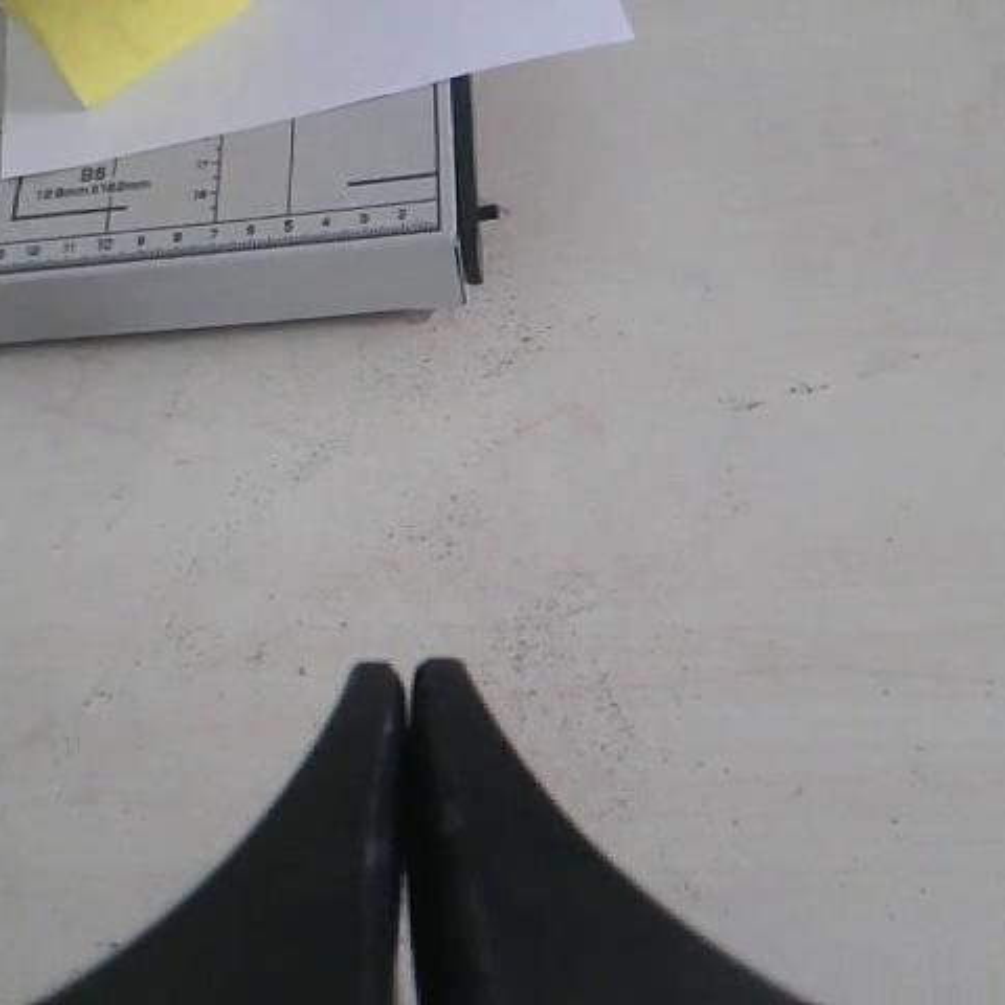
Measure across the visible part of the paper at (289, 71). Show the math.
Physical size ≈ 18.0 cm
Edge pixels: (6, 101), (629, 37)
Size in the image = √((629 - 6)² + (101 - 37)²) = 626 px
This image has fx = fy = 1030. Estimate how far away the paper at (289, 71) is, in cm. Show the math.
Depth = focal length × physical size / size in the image = 1030 × 18.0 / 626 = 29.6 cm
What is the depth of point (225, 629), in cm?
26.8
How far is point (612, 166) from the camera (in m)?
0.311
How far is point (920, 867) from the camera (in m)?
0.220
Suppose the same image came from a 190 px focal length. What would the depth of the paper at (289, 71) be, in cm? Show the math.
Depth = focal length × physical size / size in the image = 190 × 18.0 / 626 = 5.5 cm
